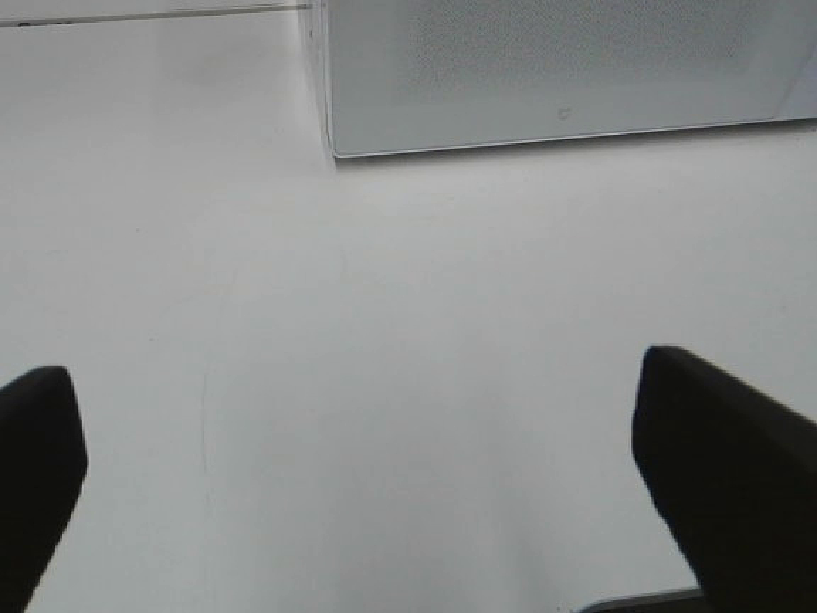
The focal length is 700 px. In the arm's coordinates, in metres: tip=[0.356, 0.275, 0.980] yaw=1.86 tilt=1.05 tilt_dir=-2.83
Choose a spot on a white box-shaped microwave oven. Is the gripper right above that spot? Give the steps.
White box-shaped microwave oven: pixel (548, 40)
Spot straight below the gripper: below the picture
Offset right in the picture ≈ 0.127 m
Offset up in the picture ≈ 0.372 m
Picture right, in the arm's axes = (cos(yaw), sin(yaw)) = (cos(1.86), sin(1.86)) = (-0.285, 0.958)
Picture up, in the arm's axes = (-sin(yaw), cos(yaw)) = (-0.958, -0.285)
Move = offset right × picture right + offset up × picture up = 0.127 × (-0.285, 0.958) + 0.372 × (-0.958, -0.285) = (-0.393, 0.016) m
New position = tip + move = (0.356, 0.275) + (-0.393, 0.016) = (-0.037, 0.291) m
Length of the move = √((-0.393)² + 0.016²) = 0.393 m
Lined up (within 0.02 m)? 0.393 ≥ 0.02, so no
